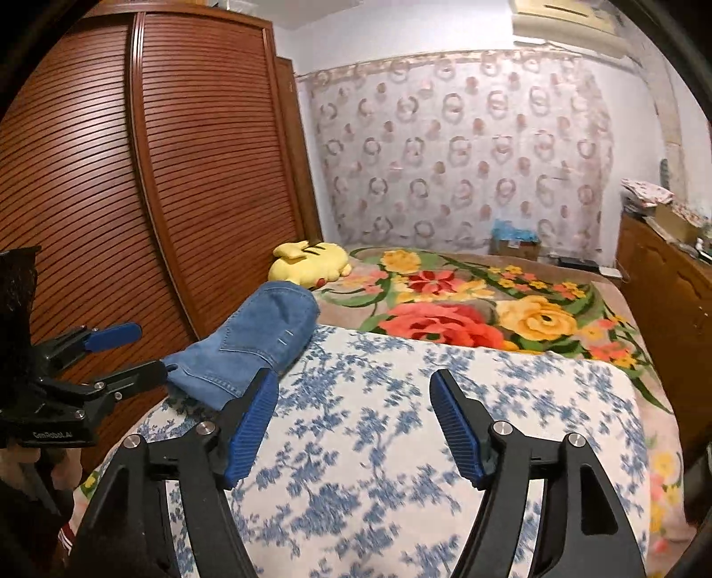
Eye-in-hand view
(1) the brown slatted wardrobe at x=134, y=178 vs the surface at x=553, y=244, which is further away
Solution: The surface at x=553, y=244, by depth.
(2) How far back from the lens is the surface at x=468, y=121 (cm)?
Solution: The camera is 140.8 cm from the surface at x=468, y=121.
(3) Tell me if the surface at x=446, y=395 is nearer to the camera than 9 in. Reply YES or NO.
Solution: YES
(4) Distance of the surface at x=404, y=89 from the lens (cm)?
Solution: Around 145.3 cm.
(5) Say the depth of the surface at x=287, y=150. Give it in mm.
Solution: It's roughly 1087 mm from the lens.
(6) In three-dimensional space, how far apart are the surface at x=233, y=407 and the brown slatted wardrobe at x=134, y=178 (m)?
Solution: 0.857 m or so.
